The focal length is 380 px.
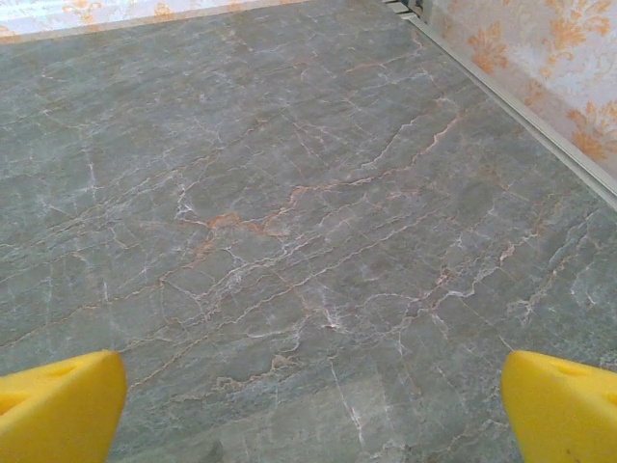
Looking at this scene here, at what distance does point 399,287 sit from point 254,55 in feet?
0.77

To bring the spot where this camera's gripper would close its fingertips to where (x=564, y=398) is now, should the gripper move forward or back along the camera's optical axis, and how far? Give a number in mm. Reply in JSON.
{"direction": "back", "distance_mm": 21}

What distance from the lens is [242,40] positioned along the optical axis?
12.85 inches

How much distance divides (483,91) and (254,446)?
10.71 inches

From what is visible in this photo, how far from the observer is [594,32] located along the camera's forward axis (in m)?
0.28

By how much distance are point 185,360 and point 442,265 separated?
0.407 ft

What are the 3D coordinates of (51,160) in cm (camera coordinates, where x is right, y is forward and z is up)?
(-16.1, 23.0, 4.2)

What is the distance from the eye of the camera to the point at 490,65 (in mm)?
377

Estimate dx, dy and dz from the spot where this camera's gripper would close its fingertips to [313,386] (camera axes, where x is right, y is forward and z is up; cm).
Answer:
(0.0, 5.4, -2.7)

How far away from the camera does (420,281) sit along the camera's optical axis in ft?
0.58

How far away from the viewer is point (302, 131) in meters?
0.25

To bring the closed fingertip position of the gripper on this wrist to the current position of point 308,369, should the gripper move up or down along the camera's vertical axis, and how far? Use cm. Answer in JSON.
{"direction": "down", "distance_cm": 2.2}

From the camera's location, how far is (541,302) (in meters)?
0.17

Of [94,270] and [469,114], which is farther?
[469,114]

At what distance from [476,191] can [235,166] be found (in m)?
0.14

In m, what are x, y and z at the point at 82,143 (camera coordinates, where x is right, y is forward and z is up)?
(-0.148, 0.241, 0.055)

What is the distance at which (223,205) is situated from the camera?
0.21 meters

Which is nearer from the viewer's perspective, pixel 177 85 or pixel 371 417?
pixel 371 417

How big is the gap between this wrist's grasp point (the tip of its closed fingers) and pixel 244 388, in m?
0.07

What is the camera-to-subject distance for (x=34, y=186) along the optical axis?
0.22 meters

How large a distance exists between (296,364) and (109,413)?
0.08 meters

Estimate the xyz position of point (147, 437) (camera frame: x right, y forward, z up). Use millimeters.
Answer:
(-60, 137, -76)

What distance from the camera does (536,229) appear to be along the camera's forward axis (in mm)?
197

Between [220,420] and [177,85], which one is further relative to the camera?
[177,85]

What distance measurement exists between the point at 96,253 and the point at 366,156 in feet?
0.52

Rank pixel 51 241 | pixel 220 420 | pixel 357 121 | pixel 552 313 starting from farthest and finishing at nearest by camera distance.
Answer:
pixel 357 121
pixel 51 241
pixel 552 313
pixel 220 420

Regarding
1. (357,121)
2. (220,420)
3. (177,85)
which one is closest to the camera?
(220,420)
